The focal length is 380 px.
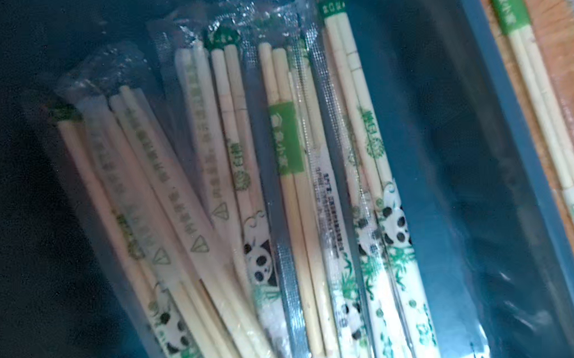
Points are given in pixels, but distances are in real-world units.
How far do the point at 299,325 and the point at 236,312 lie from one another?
26 mm

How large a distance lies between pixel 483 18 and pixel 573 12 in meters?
0.099

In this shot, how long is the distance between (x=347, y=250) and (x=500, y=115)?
0.270ft

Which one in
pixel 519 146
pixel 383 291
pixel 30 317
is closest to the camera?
pixel 519 146

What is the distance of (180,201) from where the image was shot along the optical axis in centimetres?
16.2

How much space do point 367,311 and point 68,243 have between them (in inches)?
4.59

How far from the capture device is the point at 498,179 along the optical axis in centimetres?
11.5

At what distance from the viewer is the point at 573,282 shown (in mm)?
96

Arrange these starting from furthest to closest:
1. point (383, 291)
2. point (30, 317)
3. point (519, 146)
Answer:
point (383, 291) → point (30, 317) → point (519, 146)

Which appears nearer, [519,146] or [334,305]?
[519,146]

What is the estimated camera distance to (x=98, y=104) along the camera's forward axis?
0.166 meters

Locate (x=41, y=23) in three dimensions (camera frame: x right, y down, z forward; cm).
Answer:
(-7.2, -4.5, 13.8)

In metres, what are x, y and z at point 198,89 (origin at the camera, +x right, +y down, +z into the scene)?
(-0.033, -0.034, 0.166)

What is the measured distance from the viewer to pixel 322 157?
0.522 feet

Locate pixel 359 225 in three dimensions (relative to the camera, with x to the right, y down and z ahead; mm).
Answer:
(32, 19, 159)

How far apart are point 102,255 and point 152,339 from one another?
1.43 inches

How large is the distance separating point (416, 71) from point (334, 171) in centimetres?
5.1

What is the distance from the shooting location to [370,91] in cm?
15.9

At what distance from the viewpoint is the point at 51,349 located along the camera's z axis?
0.137 m

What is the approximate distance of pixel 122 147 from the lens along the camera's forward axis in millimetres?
165

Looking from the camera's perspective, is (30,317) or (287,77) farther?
(287,77)

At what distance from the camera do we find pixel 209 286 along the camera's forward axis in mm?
160

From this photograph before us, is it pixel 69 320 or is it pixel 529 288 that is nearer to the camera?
pixel 529 288
